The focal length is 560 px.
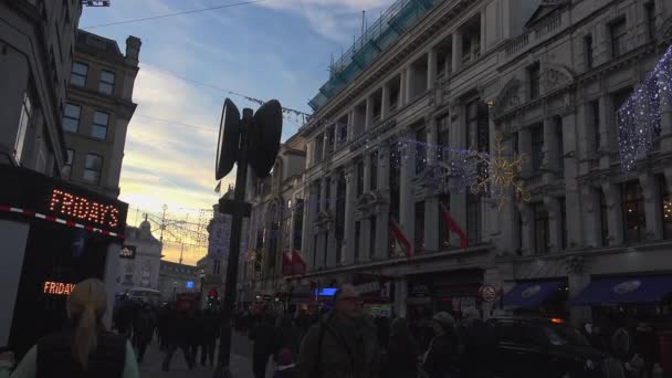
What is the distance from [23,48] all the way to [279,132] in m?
9.76

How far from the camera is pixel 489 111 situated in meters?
26.8

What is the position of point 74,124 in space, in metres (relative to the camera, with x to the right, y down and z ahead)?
(-18.27, -4.52, 39.38)

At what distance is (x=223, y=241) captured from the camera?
59.7 metres

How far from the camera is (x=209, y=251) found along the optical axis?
62906 millimetres

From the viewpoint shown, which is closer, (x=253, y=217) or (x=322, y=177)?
(x=322, y=177)

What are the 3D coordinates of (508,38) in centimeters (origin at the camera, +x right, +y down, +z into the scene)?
(811, -707, 2641)

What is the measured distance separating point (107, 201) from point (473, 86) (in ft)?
69.7

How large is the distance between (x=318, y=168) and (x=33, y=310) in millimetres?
39273

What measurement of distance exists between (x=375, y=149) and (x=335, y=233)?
8.35m

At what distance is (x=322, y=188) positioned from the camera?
154ft

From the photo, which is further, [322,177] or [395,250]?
[322,177]

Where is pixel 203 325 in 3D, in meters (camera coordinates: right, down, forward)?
(-3.59, 3.71, 15.31)

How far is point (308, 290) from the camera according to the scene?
42594 millimetres

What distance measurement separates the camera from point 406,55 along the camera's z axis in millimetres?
36062

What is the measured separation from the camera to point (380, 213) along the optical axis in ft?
120

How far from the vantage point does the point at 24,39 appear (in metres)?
13.8

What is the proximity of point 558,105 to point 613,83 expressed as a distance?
2.59 m

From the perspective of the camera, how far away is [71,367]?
2.92 meters

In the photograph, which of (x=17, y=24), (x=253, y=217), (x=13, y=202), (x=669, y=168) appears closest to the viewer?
(x=13, y=202)

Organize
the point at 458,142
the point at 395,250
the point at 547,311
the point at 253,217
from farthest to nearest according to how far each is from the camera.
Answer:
the point at 253,217, the point at 395,250, the point at 458,142, the point at 547,311

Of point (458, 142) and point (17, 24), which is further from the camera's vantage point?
point (458, 142)

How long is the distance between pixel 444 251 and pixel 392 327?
21683mm
